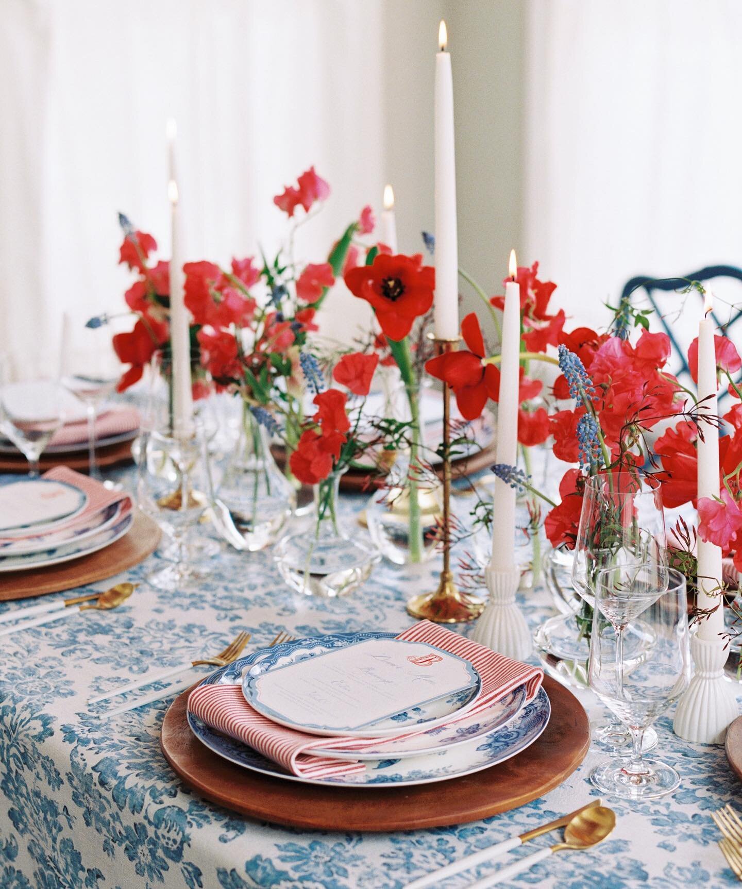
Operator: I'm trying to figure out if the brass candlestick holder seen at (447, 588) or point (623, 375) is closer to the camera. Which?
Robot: point (623, 375)
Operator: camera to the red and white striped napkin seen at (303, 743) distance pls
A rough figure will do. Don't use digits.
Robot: one hundred eleven centimetres
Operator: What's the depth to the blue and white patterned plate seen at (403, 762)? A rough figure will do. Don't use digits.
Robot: one hundred twelve centimetres
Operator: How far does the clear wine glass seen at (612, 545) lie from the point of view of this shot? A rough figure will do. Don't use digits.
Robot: one hundred eighteen centimetres
